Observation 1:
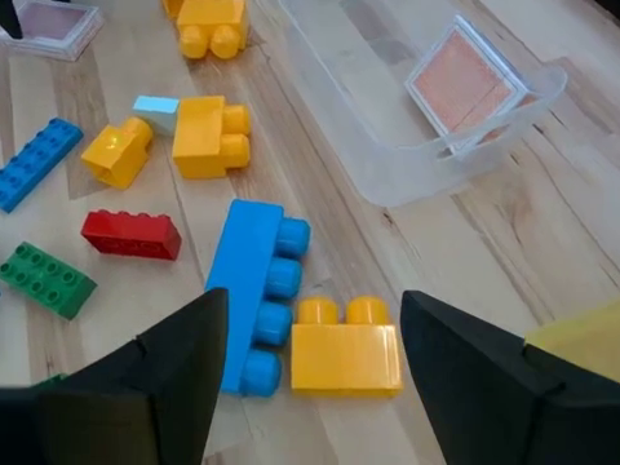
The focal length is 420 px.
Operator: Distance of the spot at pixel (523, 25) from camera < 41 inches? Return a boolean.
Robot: true
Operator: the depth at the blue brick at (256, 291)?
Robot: 10.7 inches
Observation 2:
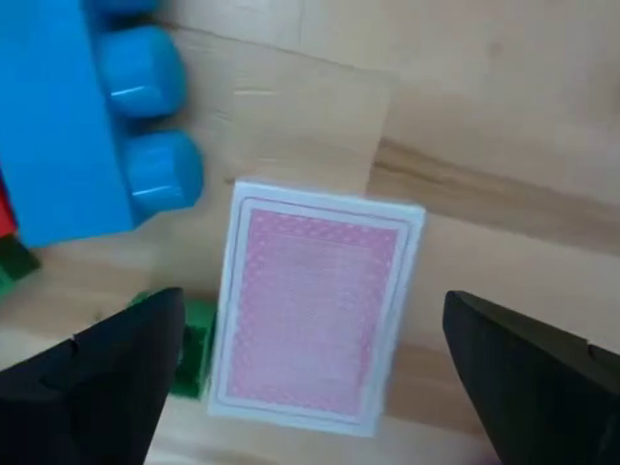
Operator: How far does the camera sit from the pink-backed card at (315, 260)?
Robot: 5.9 inches
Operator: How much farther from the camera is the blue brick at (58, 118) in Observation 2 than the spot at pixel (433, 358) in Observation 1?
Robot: 1.2 inches
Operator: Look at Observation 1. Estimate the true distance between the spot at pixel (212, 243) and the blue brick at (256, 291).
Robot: 2.7 inches
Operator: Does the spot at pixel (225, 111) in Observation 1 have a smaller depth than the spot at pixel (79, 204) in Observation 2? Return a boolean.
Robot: false
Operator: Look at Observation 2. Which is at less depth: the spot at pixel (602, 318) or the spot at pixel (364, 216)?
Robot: the spot at pixel (364, 216)
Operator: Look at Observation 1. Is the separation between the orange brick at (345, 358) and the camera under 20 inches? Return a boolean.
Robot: true
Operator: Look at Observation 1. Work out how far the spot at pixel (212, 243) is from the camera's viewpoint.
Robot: 12.5 inches
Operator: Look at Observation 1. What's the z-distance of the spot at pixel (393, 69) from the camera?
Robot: 15.9 inches
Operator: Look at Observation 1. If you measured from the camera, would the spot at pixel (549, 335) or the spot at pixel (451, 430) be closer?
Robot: the spot at pixel (451, 430)
